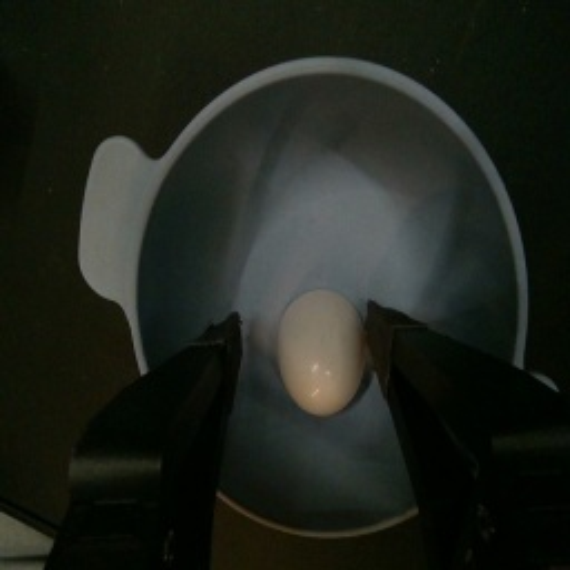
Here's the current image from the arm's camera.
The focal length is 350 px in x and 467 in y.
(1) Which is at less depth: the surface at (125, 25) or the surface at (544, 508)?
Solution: the surface at (544, 508)
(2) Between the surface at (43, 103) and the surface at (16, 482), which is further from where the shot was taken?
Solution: the surface at (16, 482)
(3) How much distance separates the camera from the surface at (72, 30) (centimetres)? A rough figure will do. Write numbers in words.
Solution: fourteen centimetres
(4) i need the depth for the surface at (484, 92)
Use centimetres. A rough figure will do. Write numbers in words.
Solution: thirteen centimetres
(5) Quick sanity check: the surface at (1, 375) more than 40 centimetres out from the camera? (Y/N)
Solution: N
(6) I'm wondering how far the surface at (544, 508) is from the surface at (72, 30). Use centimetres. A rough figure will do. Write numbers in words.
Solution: nineteen centimetres
